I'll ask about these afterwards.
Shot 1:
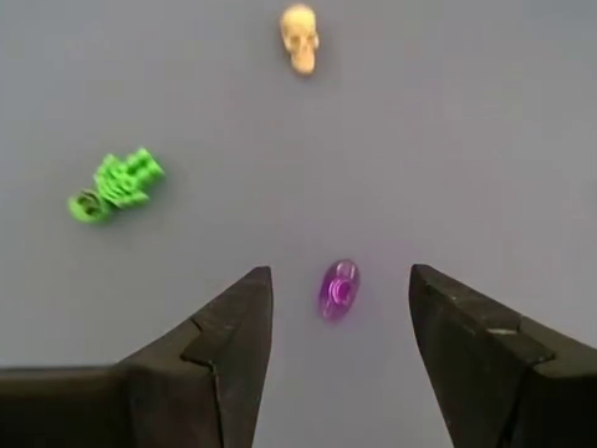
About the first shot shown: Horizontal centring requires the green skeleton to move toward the right.
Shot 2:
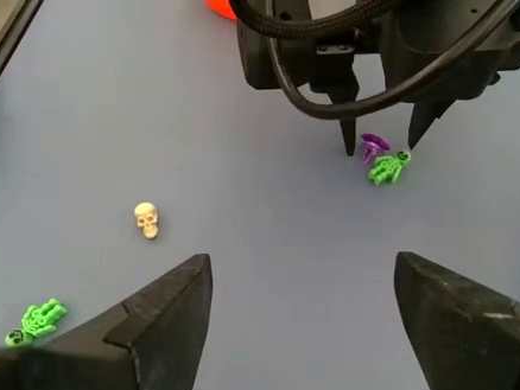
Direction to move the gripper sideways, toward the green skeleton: right.
